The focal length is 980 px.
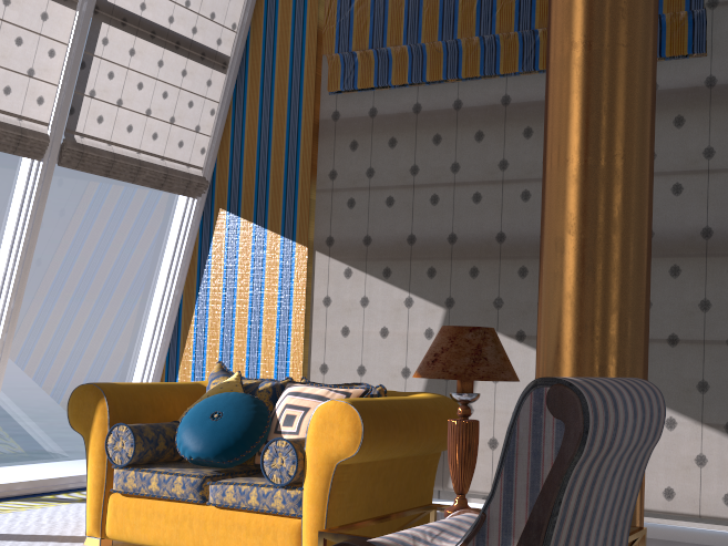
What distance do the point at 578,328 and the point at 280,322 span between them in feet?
11.1

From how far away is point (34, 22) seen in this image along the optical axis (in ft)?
19.9

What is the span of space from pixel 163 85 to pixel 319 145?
45.1 inches

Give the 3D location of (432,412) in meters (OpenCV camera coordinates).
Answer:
(0.34, 0.68, 4.76)

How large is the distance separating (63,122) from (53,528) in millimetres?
2517

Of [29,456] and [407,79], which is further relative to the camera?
[29,456]

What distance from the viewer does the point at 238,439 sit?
4733 mm

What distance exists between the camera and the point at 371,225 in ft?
22.5

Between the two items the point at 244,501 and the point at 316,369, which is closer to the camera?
the point at 244,501

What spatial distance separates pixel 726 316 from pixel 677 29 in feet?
5.70

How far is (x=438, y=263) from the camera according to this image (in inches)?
258

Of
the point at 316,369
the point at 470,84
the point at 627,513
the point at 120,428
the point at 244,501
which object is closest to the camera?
the point at 627,513

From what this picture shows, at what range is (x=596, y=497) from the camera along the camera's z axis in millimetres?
2551

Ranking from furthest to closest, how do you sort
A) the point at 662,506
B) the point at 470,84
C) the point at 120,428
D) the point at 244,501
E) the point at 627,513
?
the point at 470,84
the point at 662,506
the point at 120,428
the point at 244,501
the point at 627,513

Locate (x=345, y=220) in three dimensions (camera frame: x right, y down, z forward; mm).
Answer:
(-129, -365, 6969)

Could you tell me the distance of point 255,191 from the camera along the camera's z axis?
24.2ft

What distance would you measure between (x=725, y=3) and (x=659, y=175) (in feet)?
3.52

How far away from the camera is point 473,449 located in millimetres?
3966

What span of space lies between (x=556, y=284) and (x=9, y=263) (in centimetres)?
375

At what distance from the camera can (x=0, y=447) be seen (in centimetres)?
2952

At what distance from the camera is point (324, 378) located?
6.94 meters

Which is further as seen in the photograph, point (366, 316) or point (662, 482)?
point (366, 316)

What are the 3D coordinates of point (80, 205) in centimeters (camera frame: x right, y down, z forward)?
(-859, -204, 3082)
